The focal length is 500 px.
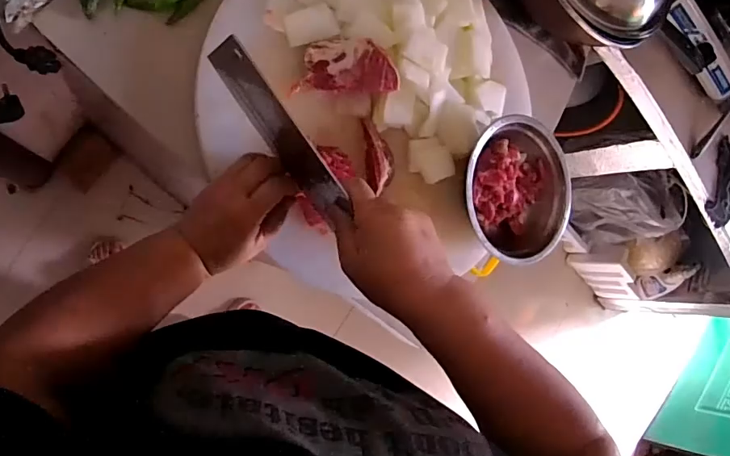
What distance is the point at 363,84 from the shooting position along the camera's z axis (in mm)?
457

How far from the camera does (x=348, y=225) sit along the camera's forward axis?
370mm

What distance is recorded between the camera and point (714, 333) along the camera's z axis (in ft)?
6.649

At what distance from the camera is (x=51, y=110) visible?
0.735m

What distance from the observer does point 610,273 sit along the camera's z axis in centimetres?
152.8

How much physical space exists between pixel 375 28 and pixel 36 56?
344mm

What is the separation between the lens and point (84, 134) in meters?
0.997

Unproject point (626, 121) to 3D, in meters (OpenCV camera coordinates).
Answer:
(0.613, -0.226, 1.021)

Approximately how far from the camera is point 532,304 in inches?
68.09

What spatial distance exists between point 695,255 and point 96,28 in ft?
5.634

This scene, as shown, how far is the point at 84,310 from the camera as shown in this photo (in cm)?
29.9

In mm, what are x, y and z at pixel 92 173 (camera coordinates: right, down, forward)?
(-635, -109, 1030)

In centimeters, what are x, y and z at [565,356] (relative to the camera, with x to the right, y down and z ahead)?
(78.3, 52.6, 179.6)

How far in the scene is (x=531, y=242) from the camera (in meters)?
0.578

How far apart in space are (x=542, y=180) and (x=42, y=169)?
102.7cm
